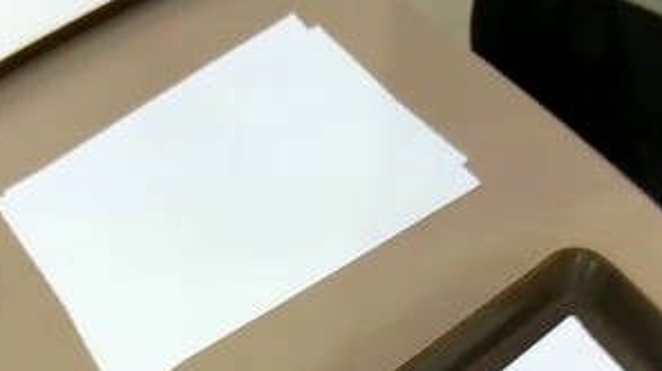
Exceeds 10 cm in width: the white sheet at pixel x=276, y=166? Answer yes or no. yes
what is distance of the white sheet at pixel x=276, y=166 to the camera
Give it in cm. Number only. 58.7
